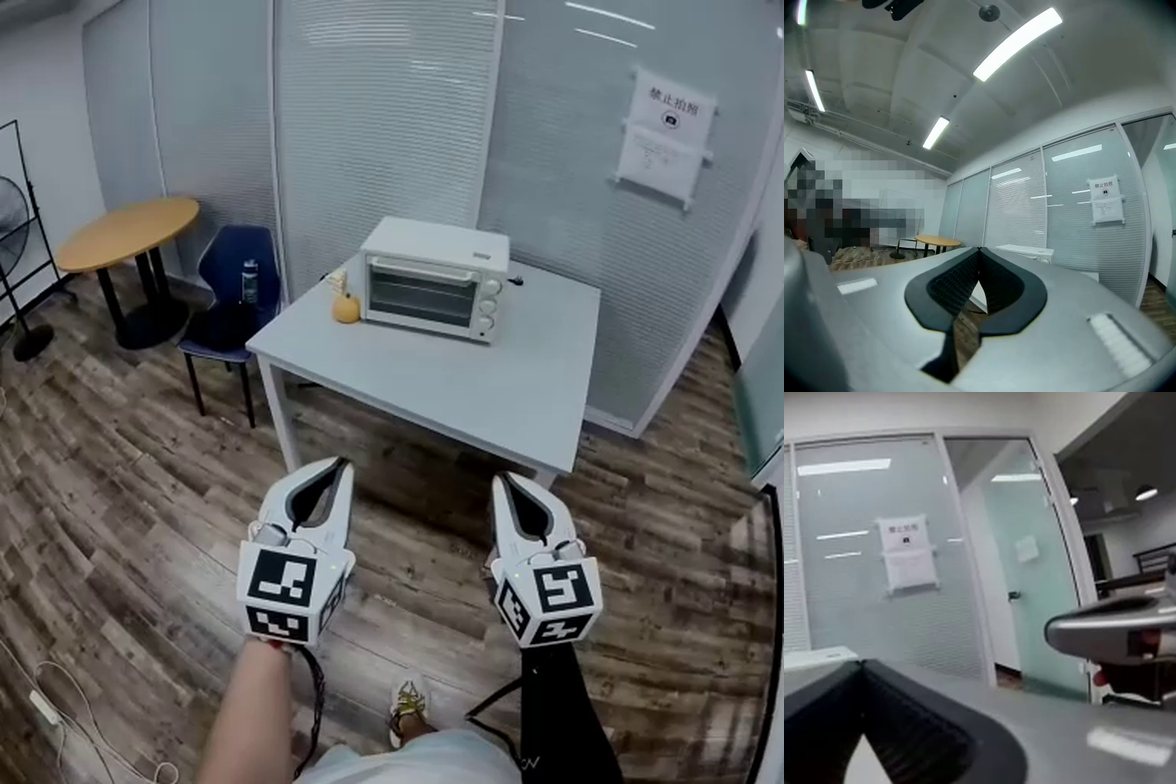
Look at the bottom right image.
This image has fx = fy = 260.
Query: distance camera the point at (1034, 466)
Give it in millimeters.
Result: 2228 millimeters
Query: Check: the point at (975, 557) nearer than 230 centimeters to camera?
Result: yes
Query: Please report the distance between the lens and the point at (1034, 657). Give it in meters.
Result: 2.701 meters
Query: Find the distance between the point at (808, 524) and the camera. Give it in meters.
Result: 1.261 meters
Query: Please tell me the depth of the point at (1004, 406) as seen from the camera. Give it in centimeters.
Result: 207.6 centimeters
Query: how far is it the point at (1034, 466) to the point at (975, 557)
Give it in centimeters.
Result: 107.4 centimeters
